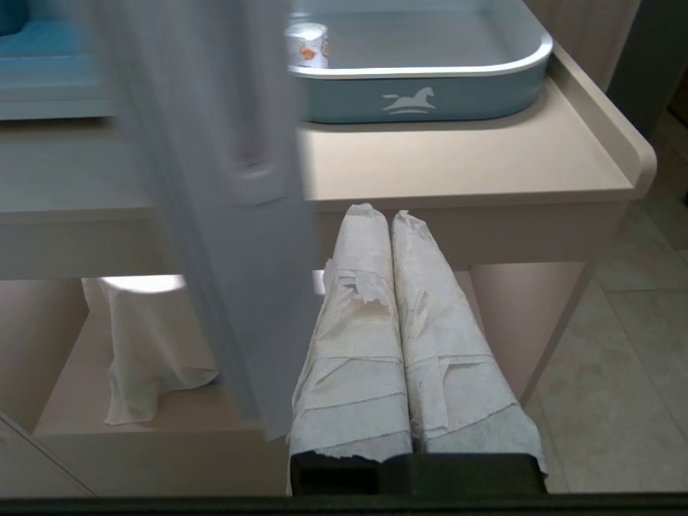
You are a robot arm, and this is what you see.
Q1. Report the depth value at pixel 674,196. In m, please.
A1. 1.703 meters.

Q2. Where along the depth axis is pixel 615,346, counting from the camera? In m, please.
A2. 1.292 meters.

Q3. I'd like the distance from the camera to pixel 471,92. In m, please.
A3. 0.478 meters.

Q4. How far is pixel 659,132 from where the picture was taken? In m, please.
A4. 1.974 meters.

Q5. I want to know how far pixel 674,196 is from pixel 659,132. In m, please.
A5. 0.432 meters.

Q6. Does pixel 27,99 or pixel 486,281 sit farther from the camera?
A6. Pixel 486,281.

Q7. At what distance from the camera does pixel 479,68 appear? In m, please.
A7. 0.466 meters.

